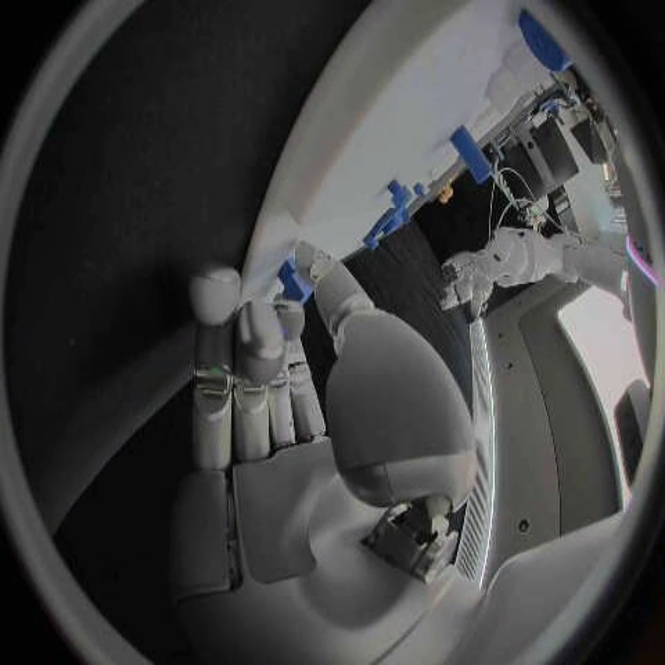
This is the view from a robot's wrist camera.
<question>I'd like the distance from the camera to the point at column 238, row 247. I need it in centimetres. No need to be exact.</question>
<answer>About 8 centimetres.</answer>
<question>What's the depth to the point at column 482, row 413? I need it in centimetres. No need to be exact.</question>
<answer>About 156 centimetres.</answer>
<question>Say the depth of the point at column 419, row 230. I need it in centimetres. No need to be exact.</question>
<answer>About 216 centimetres.</answer>
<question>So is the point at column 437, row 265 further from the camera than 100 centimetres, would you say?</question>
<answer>Yep.</answer>
